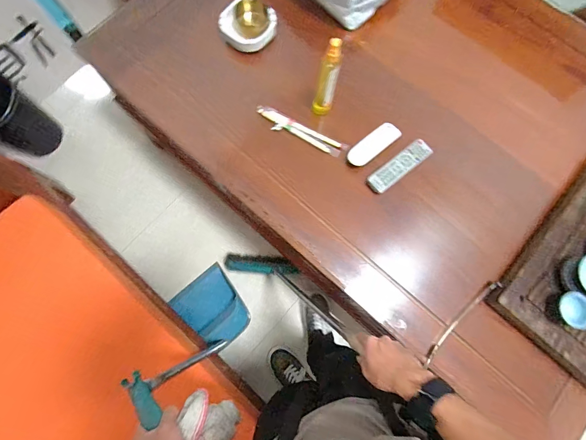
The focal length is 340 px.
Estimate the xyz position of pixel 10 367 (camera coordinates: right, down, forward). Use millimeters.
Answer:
(-844, 440, 1012)

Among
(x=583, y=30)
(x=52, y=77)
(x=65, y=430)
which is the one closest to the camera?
(x=583, y=30)

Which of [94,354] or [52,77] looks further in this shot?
[52,77]

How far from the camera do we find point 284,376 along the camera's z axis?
3.681 feet

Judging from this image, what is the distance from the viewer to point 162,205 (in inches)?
52.83

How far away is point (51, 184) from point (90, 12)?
0.688 metres

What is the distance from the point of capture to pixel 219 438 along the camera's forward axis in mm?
486

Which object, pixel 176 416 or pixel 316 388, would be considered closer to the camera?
pixel 176 416

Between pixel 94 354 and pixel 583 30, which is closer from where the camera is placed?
pixel 583 30

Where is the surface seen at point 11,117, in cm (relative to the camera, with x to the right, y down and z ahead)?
(-94.6, -34.3, 113.9)

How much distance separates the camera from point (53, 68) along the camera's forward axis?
1261mm

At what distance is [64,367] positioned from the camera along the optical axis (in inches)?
43.08

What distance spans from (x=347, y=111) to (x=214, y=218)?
662 mm

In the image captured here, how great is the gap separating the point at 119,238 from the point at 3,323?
0.445 meters

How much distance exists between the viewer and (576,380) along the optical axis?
2.265ft

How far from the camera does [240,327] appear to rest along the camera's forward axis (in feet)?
3.679

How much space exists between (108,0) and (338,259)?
1.324 m

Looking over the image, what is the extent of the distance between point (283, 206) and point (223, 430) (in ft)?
1.454

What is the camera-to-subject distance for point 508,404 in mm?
722

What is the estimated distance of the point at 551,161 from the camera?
108.4cm

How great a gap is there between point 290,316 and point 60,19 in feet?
4.365

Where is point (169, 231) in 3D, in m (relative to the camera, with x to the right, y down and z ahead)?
(-0.495, 0.047, 1.353)

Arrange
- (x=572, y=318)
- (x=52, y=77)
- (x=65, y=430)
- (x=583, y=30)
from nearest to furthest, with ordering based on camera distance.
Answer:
(x=572, y=318), (x=583, y=30), (x=65, y=430), (x=52, y=77)
